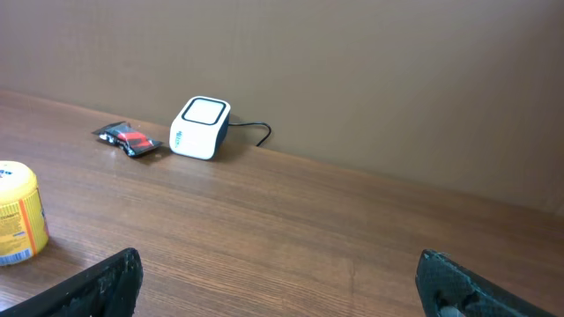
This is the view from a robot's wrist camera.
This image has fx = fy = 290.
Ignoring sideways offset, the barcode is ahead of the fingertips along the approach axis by 0.141 m.
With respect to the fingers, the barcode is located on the left.
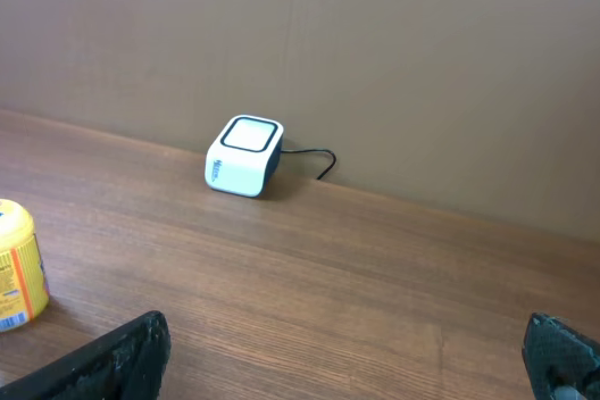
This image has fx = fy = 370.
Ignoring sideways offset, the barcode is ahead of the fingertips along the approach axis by 0.139 m.
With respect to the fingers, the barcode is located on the left.
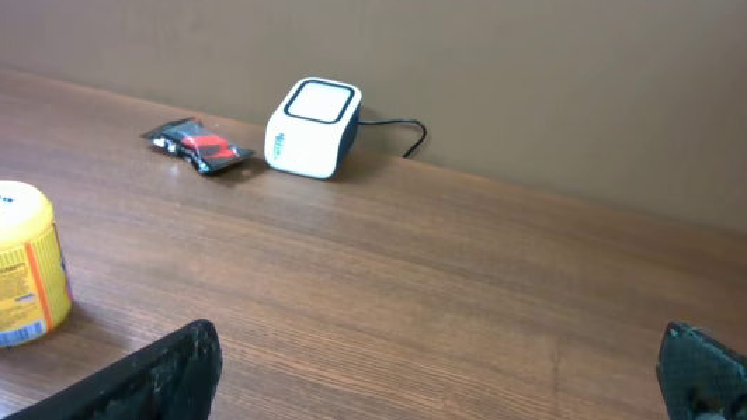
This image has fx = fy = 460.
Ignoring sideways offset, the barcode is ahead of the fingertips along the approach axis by 0.139 m.
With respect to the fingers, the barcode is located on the left.
